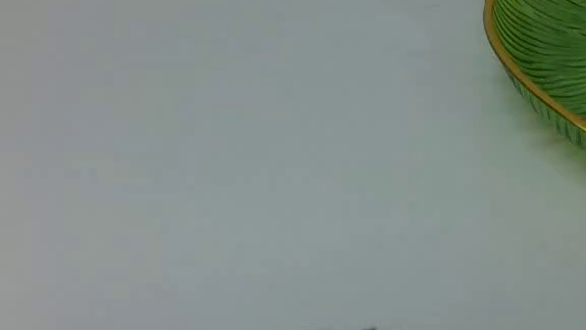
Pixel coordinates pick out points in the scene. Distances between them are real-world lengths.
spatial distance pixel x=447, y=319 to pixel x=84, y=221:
138 mm
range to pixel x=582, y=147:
325 mm
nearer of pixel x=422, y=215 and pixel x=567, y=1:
Pixel x=422, y=215
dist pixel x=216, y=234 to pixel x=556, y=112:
127 mm
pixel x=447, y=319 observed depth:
295 mm
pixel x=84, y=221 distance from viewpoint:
342 mm
